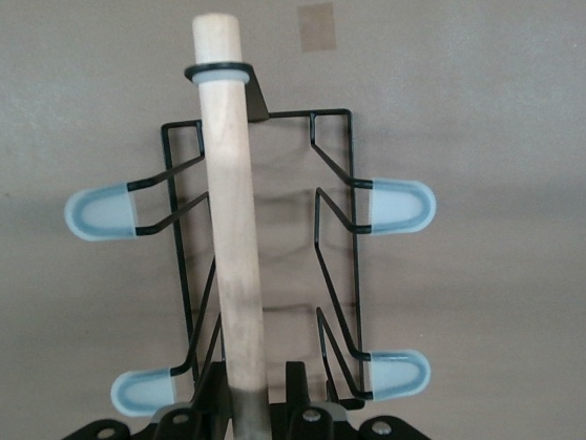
**How far is the surface at (251, 270) from where the picture was taken? Give it in centimeters. Answer in JSON.**
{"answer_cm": 12.4}

**Seen from the camera, which is farther off, the surface at (99, 334) or the rod at pixel (232, 248)? Answer in JSON.**
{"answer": "surface at (99, 334)"}

**Between the rod at pixel (232, 248) and the surface at (117, 55), what's the distance? Give it in centimeters. Answer in JSON.**
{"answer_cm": 22.5}

**Is the surface at (117, 55) nearer than 40 cm to the camera or not? Answer in JSON.**
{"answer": true}

